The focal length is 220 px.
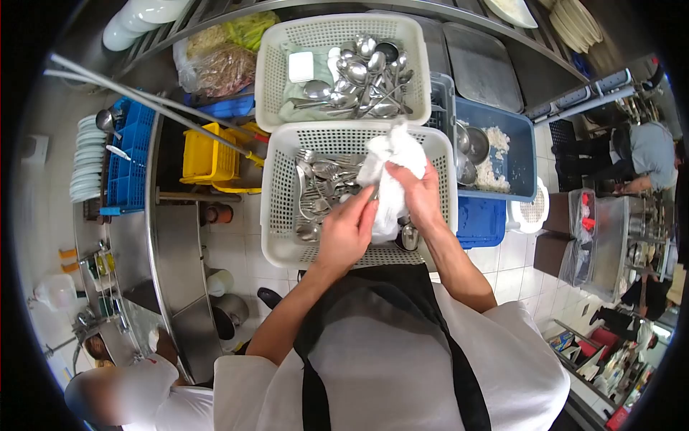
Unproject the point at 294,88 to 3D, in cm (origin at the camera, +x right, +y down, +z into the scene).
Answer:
(-16.1, -33.3, 51.4)

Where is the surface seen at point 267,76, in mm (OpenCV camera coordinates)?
(-215, -334, 442)

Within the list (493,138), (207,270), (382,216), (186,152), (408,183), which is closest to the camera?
(408,183)

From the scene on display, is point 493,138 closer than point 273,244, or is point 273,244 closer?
point 273,244

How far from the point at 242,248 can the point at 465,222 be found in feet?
4.614

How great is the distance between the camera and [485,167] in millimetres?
876

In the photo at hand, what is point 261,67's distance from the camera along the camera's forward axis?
16.19 inches

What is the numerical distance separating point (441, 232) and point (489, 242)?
802mm

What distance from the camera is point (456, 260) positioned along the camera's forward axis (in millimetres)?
336

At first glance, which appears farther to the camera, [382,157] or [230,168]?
[230,168]

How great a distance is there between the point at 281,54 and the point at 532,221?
1316 mm

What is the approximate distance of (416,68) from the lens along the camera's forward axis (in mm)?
434

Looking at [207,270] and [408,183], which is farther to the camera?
[207,270]

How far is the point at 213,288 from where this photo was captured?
1.184m

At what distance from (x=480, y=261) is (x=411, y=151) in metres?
1.440

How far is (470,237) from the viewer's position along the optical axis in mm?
924

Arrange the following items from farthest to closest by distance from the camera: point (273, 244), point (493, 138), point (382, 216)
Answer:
1. point (493, 138)
2. point (273, 244)
3. point (382, 216)

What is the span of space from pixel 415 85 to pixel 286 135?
0.323 m

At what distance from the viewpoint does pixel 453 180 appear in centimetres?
42.5

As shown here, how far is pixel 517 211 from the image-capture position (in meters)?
0.905

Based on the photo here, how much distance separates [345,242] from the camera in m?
0.307

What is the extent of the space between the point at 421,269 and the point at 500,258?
1.482 metres

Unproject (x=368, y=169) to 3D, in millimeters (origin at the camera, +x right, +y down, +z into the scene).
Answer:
(23, -73, 370)
